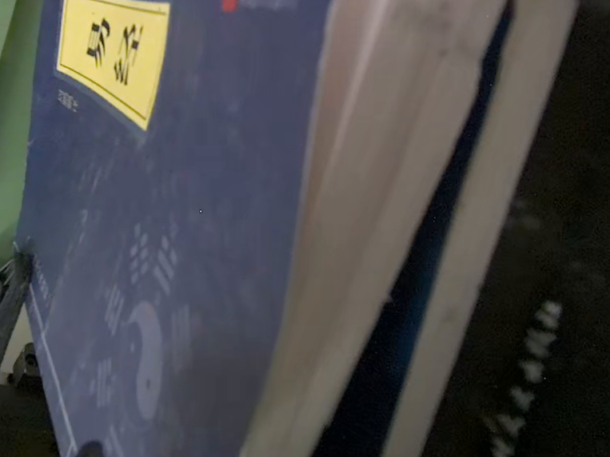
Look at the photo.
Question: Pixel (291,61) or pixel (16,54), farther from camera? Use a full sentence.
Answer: Of the two, pixel (291,61) and pixel (16,54), the farther is pixel (16,54).

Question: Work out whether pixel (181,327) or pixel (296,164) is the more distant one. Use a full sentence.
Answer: Of pixel (181,327) and pixel (296,164), the one with the larger depth is pixel (181,327).

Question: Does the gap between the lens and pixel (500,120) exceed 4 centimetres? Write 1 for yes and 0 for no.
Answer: 1

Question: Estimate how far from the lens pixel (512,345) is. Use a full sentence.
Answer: Measured from the camera, pixel (512,345) is 8.7 centimetres away.

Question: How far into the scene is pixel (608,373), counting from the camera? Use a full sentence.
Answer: From where the picture was taken, pixel (608,373) is about 7.9 centimetres away.

